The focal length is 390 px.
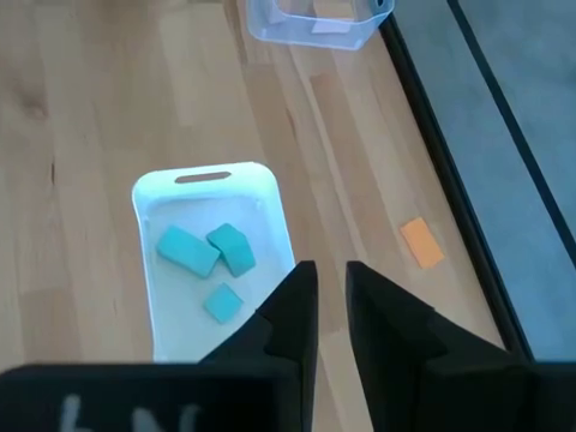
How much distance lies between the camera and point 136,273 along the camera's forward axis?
41.8 centimetres

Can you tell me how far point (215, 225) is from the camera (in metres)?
0.448

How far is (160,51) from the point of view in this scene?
50.7 centimetres

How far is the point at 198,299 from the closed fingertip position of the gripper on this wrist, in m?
0.336

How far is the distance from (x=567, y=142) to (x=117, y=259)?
7.416 ft

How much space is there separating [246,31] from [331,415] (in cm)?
51.2

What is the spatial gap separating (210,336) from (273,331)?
1.211 feet

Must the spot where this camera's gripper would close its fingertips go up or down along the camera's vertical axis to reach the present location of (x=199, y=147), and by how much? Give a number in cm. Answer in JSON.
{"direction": "up", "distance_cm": 10.4}

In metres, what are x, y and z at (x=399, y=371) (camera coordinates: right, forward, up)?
(0.019, 0.066, -0.027)

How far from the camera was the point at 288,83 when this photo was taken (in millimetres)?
543

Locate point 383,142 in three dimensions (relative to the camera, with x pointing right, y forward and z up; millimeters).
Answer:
(137, 554, 106)

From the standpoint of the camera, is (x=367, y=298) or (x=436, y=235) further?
(x=436, y=235)

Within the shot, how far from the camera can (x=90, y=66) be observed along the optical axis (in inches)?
18.74

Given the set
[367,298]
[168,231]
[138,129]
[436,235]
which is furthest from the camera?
[436,235]

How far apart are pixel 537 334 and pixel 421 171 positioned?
1387mm

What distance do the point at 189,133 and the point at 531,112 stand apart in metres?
2.052

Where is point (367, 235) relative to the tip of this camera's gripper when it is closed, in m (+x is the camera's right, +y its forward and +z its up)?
(0.092, 0.392, -0.007)

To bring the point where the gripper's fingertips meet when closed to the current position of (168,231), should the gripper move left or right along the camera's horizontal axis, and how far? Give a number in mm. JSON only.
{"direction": "left", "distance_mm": 137}

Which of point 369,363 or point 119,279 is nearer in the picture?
point 369,363

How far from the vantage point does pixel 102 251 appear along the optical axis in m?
0.416

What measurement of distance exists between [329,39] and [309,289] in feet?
1.847

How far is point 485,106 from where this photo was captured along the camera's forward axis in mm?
1881

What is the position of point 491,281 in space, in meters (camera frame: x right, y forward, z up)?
(0.273, 0.513, -0.087)

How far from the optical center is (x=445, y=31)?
1.975 metres

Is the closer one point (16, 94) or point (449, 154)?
point (16, 94)

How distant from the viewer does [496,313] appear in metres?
0.509

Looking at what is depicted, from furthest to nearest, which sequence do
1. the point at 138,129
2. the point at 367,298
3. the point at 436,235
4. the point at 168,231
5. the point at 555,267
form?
the point at 555,267 → the point at 436,235 → the point at 138,129 → the point at 168,231 → the point at 367,298
